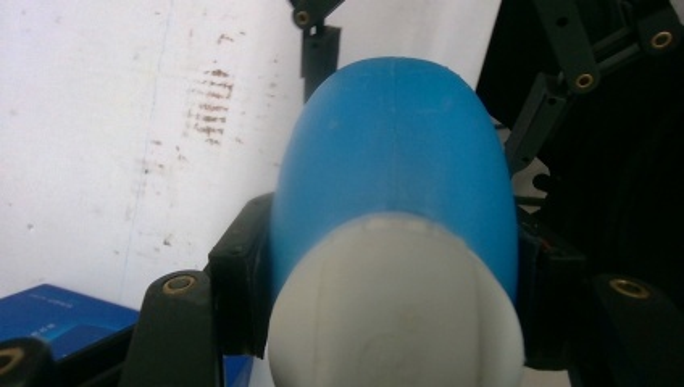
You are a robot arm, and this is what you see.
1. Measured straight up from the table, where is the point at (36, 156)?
0.0 centimeters
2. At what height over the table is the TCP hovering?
22.6 centimeters
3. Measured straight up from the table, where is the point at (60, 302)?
2.6 centimeters
